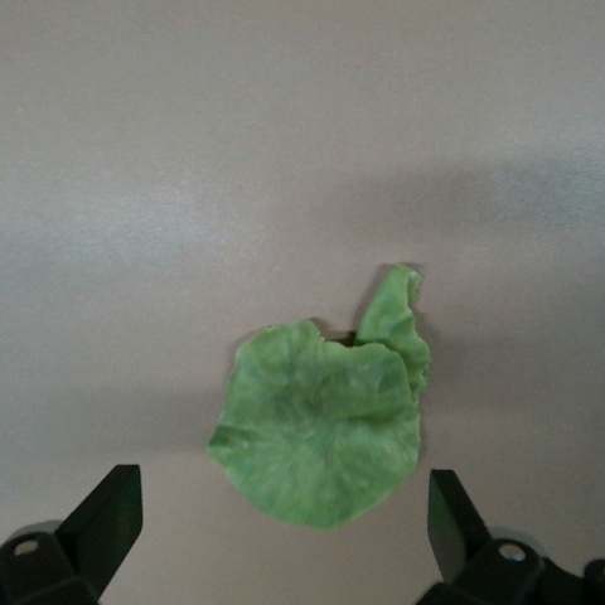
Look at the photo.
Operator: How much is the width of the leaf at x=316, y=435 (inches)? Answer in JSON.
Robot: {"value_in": 4.0}
